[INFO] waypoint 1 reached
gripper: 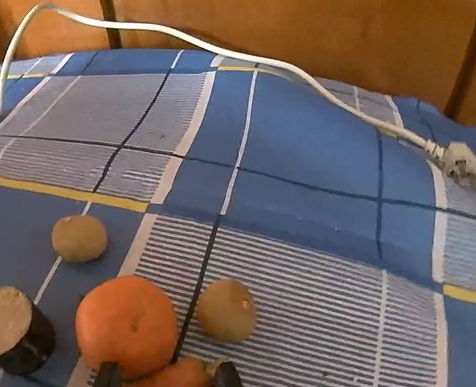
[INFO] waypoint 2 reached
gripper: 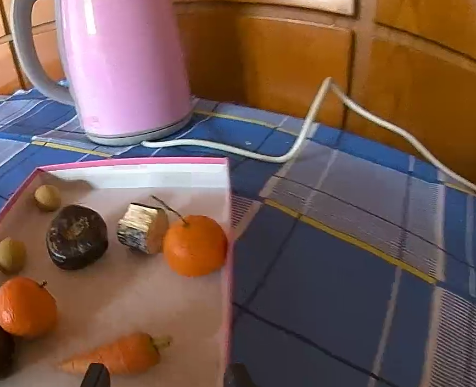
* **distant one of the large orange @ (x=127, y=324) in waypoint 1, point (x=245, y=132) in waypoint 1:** point (x=245, y=132) in waypoint 1
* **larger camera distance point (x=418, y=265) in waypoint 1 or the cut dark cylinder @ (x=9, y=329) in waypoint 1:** point (x=418, y=265) in waypoint 1
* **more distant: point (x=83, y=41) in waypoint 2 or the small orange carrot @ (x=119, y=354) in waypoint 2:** point (x=83, y=41) in waypoint 2
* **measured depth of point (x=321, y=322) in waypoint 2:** 20 centimetres
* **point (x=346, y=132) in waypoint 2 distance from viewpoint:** 43 centimetres
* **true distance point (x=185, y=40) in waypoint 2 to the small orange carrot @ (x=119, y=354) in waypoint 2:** 48 centimetres
